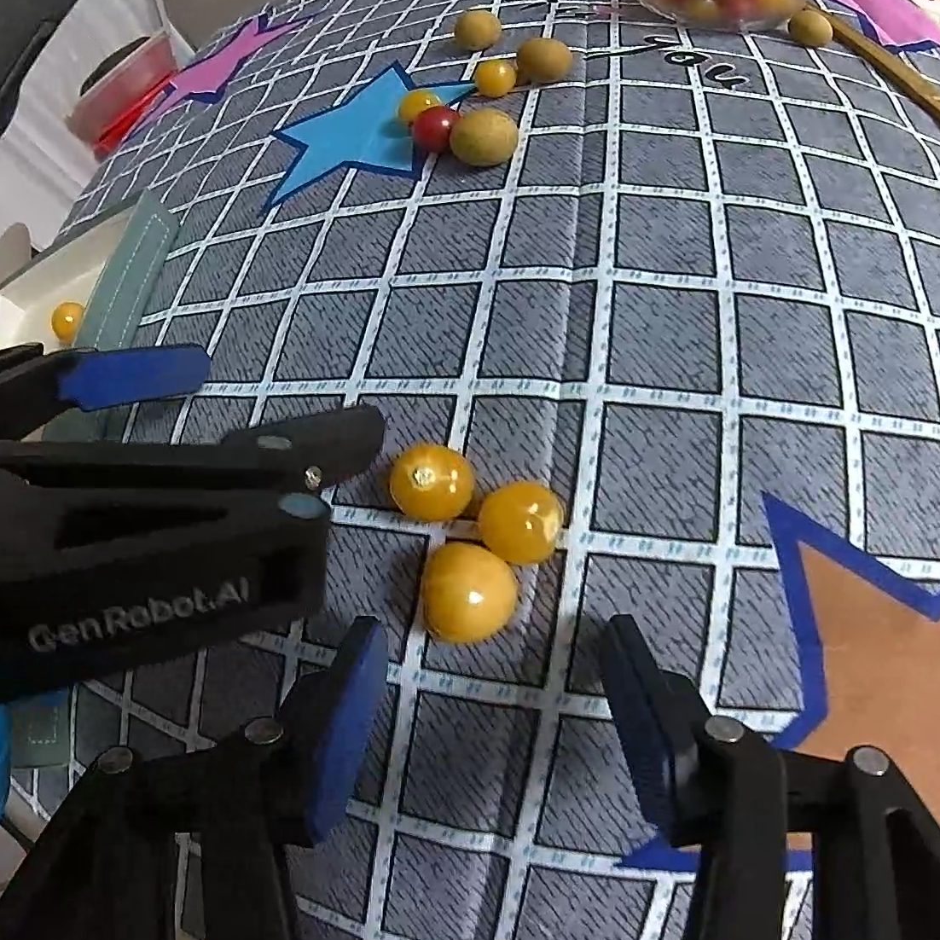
With view-space z negative in front of the camera, would the yellow tomato at (520,517) or the blue star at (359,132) have a z of smaller magnitude? Answer the yellow tomato at (520,517) or the blue star.
the yellow tomato

Using a depth slice that isolates whichever of the yellow tomato at (520,517) and the blue star is nearer, would the slice contain the blue star?
no

Turn the image a quarter turn anticlockwise: which of the yellow tomato at (520,517) or the blue star is then nearer the right-hand edge?
the yellow tomato

After a horizontal flip of the image, would the blue star sit on the left side of the yellow tomato at (520,517)?
no

If the image were flipped left-to-right, on which side of the yellow tomato at (520,517) would the blue star be, right or left?
right

